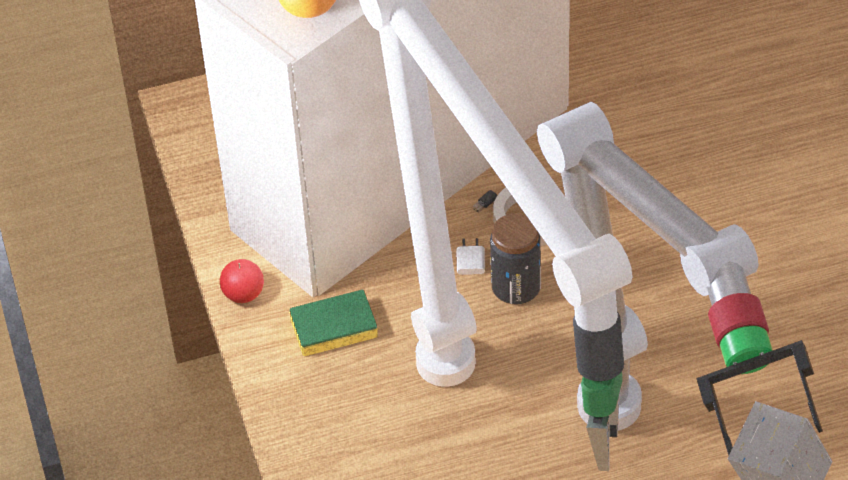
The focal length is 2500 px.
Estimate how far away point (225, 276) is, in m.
3.519
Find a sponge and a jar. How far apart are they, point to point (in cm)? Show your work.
Sponge: pixel (333, 322), depth: about 348.8 cm
Jar: pixel (515, 259), depth: about 344.8 cm
Difference in the image plane: about 26.7 cm
Depth difference = 348.8 - 344.8 = 4.0 cm
Straight-line distance = sqrt(difference in the image plane^2 + depth difference^2) = sqrt(26.7^2 + 4.0^2) = 27.0 cm
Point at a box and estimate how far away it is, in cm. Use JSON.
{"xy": [778, 447], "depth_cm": 287.0}
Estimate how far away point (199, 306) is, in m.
4.385
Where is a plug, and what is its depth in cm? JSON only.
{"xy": [485, 201], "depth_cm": 364.1}
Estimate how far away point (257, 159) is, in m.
3.426
